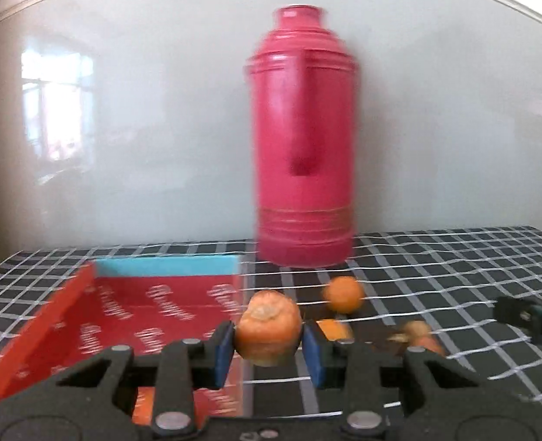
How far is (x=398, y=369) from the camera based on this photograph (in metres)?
0.086

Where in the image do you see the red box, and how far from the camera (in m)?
(104, 325), 0.289 m

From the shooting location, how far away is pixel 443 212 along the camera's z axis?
1.889 ft

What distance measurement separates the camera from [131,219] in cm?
54.9

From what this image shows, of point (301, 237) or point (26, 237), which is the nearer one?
point (301, 237)

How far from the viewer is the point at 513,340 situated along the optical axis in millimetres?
239

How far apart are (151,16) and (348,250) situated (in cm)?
51.8

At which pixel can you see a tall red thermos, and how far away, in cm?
(304, 138), 37.3 cm

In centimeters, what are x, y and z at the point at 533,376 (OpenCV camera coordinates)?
(22.8, 12.7, 18.5)

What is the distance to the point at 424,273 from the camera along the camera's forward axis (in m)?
0.394

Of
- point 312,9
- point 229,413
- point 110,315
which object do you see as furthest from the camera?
point 312,9

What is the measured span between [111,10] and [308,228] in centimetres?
52.9

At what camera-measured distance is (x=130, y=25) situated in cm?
46.7

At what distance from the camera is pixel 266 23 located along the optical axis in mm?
483

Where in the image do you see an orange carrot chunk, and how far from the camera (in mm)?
[268,327], 123 mm

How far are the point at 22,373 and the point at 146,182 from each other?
411mm

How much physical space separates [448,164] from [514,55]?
1.121 ft

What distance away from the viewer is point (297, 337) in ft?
0.414

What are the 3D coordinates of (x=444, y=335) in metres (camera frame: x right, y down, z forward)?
(0.167, 0.107, 0.265)

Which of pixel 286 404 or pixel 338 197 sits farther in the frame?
pixel 338 197
